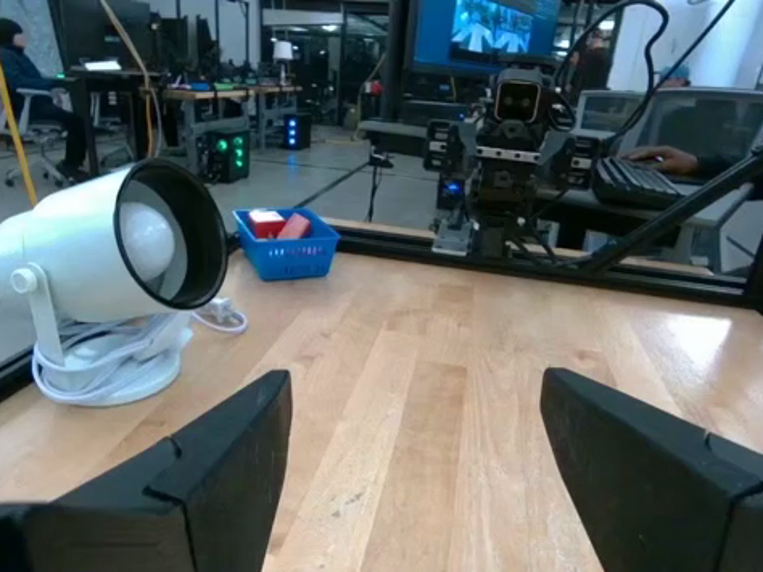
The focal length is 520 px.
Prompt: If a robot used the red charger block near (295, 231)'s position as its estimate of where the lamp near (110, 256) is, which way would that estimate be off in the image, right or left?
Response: Right.

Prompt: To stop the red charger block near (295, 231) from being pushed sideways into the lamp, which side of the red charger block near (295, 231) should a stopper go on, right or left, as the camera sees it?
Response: Left.

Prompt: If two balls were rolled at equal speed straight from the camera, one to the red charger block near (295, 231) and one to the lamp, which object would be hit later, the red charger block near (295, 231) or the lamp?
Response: The red charger block.

